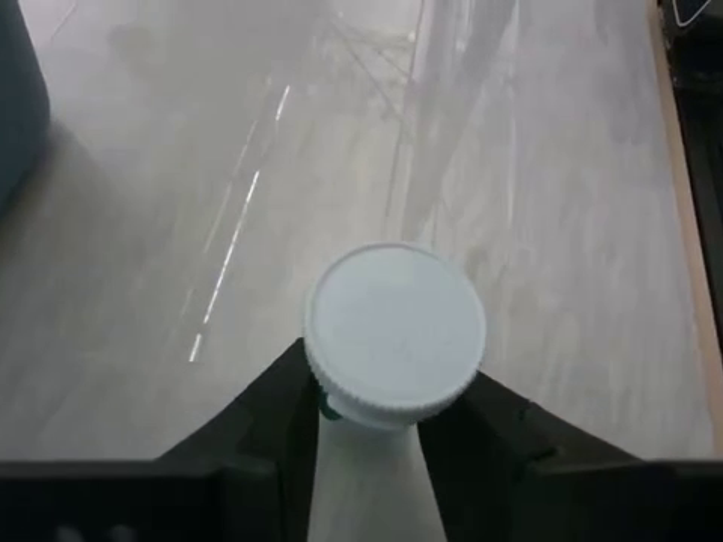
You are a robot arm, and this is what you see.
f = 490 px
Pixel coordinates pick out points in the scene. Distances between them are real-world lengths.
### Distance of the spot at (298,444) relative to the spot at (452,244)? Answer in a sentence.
The straight-line distance between the spot at (452,244) and the spot at (298,444) is 0.106 m.

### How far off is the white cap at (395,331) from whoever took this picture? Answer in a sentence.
The distance between the camera and the white cap at (395,331) comes out to 0.076 m.

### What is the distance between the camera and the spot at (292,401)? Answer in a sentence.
The photo places the spot at (292,401) at a depth of 0.074 m.

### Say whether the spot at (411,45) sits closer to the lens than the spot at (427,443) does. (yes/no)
no

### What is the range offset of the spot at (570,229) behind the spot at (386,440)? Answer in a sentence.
The spot at (570,229) is farther from the camera than the spot at (386,440) by 0.043 m.

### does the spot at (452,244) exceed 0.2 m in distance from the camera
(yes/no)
no

